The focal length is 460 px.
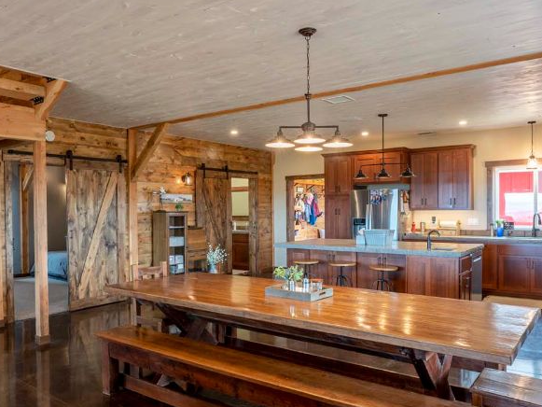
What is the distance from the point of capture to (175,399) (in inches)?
128

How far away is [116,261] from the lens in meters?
7.19

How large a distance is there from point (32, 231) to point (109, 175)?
4293 mm

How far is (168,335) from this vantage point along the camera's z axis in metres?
3.64

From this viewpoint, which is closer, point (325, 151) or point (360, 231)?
point (360, 231)

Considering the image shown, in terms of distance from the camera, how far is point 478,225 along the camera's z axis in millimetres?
8619

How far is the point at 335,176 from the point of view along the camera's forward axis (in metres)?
9.61

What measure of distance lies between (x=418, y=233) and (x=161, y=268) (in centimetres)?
602

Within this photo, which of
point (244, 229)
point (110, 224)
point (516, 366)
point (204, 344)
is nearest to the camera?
point (204, 344)

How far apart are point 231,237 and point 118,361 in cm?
594

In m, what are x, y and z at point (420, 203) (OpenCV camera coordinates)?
(2.81, 0.01, 8.96)

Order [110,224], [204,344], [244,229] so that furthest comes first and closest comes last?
[244,229] > [110,224] > [204,344]

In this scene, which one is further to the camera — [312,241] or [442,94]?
[312,241]

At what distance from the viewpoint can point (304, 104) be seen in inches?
242

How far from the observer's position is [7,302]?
5.78 m

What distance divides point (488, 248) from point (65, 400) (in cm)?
692

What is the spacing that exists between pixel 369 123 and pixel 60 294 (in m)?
5.91

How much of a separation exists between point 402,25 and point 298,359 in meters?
2.63

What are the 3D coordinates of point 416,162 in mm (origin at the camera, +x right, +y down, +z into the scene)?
(2753, -758, 9032)

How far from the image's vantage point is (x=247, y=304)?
3.10m

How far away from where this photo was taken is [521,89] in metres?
5.48

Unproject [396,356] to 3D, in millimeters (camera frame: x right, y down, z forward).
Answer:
(771, 949, 2888)

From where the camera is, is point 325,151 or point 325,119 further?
point 325,151
